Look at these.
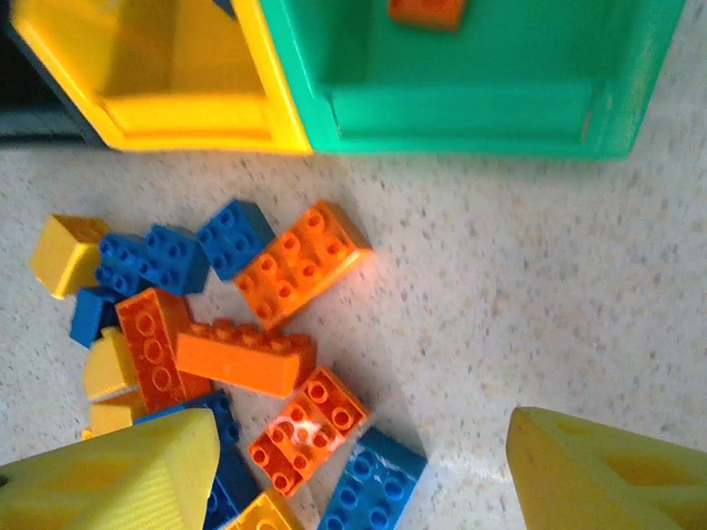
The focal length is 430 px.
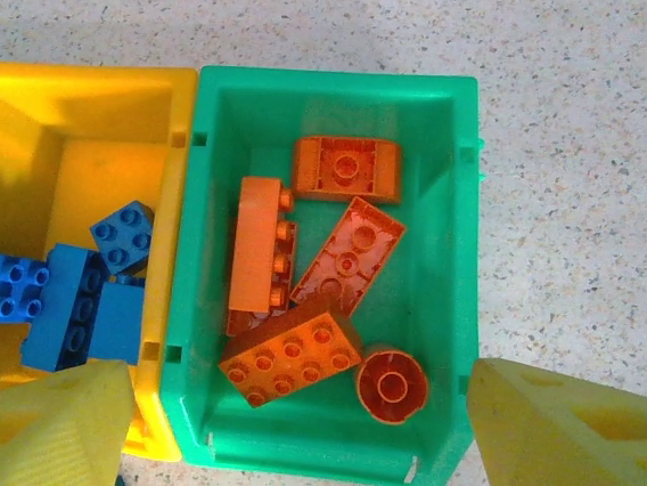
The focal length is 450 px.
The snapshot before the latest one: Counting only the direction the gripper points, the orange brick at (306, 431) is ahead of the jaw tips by 81 mm.
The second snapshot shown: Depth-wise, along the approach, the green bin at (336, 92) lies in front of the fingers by 127 mm.
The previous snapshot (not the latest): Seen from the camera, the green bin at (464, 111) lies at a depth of 154 mm.
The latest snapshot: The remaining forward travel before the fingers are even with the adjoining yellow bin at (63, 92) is 149 mm.
